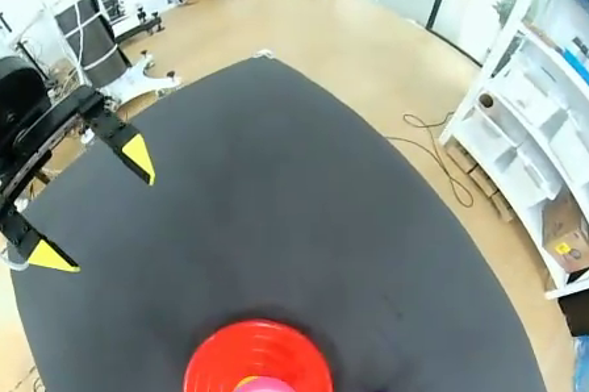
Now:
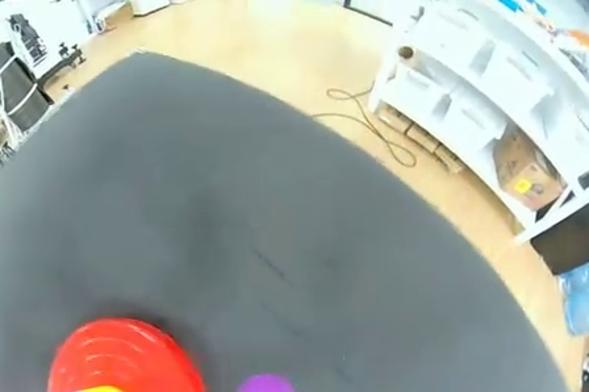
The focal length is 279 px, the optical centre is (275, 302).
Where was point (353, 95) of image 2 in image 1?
[426, 124]
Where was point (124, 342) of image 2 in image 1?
[281, 346]
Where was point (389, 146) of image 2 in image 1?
[452, 183]
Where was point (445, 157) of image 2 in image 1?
[499, 203]
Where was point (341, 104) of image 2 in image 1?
[414, 131]
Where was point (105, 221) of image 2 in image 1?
[258, 233]
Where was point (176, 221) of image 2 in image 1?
[327, 253]
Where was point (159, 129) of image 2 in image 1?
[308, 157]
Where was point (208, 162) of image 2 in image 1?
[354, 207]
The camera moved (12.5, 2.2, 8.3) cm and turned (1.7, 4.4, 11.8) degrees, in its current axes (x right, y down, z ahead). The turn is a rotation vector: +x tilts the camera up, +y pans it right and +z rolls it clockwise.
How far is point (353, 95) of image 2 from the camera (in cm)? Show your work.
In image 1: (426, 124)
Lens distortion: too large to triangulate
Estimated depth ≈ 122.8 cm
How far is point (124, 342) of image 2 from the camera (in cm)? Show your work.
In image 1: (281, 346)
Lens distortion: too large to triangulate
Estimated depth ≈ 21.3 cm
